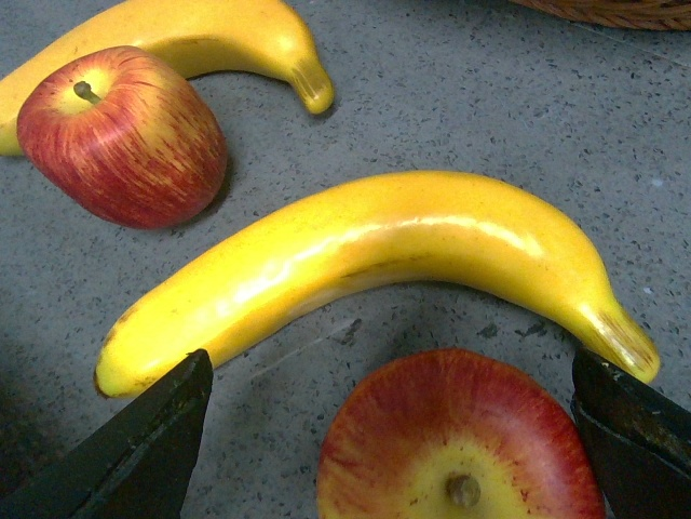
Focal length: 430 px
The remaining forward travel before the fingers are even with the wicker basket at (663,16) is 14 centimetres.
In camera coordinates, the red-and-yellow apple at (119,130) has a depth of 15 centimetres.
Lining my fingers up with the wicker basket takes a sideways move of 13 centimetres to the right.
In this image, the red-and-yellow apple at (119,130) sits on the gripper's left.
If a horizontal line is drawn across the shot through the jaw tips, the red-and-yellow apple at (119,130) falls above it.
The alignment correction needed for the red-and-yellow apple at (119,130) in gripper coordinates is 9 centimetres to the left and 4 centimetres up.
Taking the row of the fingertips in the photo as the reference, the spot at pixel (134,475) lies below it.
